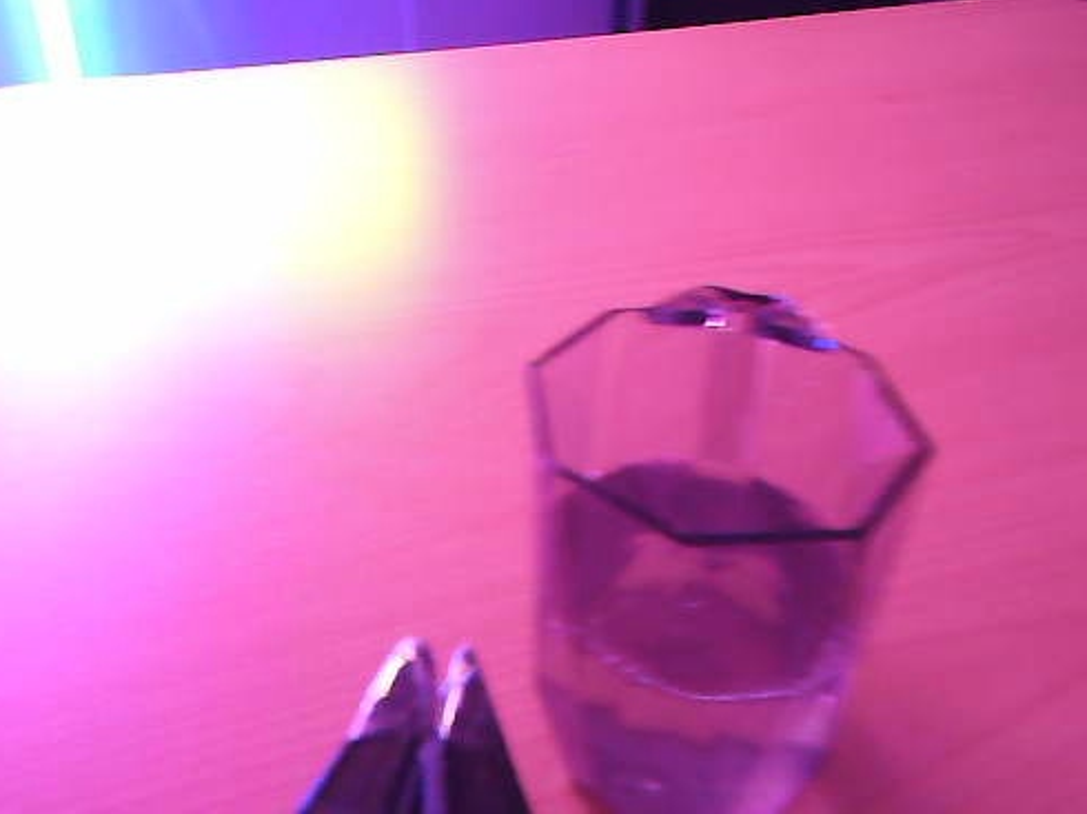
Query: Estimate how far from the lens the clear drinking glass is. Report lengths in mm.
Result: 253 millimetres
